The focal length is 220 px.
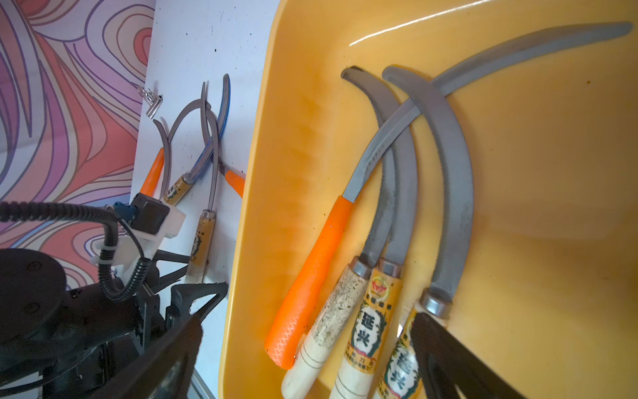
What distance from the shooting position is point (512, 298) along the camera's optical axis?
5.20 inches

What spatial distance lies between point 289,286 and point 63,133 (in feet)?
2.11

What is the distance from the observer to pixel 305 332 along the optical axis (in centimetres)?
19.6

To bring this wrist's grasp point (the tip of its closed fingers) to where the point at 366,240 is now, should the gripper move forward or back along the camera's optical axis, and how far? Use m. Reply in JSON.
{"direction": "forward", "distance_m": 0.082}

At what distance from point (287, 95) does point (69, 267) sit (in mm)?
724

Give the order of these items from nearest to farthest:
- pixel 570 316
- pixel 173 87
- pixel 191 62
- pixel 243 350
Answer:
1. pixel 570 316
2. pixel 243 350
3. pixel 191 62
4. pixel 173 87

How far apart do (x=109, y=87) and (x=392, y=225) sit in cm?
71.6

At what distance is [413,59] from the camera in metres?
0.17

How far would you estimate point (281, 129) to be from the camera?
185 mm

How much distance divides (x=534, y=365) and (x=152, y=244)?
321mm

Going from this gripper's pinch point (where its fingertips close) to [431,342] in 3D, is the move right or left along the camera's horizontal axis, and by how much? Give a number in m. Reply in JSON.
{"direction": "right", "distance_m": 0.043}

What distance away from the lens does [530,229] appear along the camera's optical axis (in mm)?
129

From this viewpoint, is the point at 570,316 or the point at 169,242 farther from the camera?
the point at 169,242

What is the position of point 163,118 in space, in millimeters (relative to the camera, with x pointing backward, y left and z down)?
(-475, 310, -161)

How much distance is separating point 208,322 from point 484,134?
378mm

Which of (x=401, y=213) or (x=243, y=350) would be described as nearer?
(x=401, y=213)

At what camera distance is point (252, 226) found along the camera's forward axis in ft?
0.60

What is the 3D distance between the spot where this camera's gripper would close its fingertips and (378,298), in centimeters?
7.5

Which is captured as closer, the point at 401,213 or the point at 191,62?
the point at 401,213

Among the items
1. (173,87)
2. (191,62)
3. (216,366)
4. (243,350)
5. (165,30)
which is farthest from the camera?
(165,30)

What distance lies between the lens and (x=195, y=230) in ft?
1.20

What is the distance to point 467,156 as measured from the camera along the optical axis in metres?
0.14

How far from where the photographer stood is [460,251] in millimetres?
140

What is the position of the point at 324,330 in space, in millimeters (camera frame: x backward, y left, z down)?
(-180, -12, 98)

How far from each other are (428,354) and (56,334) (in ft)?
0.97

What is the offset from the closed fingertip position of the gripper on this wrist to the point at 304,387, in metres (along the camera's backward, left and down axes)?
(-0.094, 0.005, 0.098)

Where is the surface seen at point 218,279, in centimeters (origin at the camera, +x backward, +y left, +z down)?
(-31.8, 12.9, 10.6)
